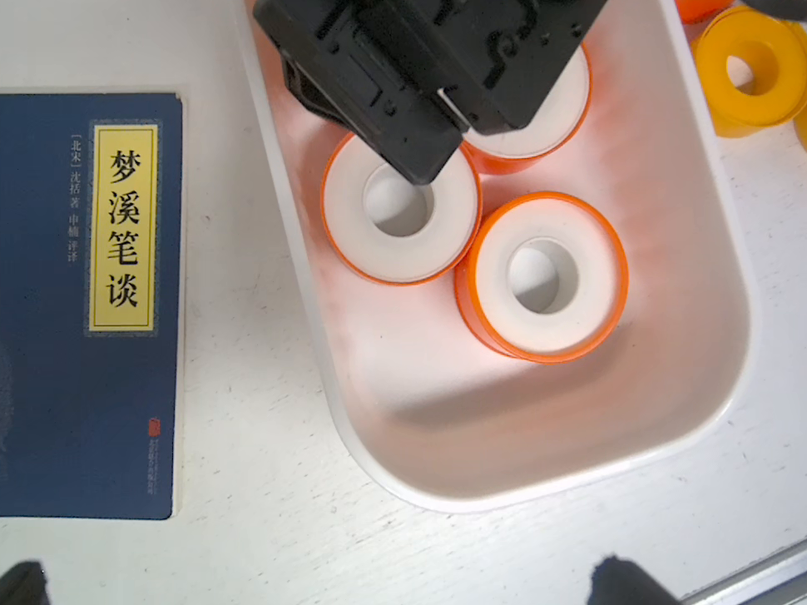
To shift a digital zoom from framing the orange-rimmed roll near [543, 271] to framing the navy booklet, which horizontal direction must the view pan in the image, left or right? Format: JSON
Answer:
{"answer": "left"}
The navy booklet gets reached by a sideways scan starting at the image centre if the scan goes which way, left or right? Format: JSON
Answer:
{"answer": "left"}
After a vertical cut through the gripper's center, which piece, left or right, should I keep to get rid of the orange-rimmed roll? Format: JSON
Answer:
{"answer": "left"}
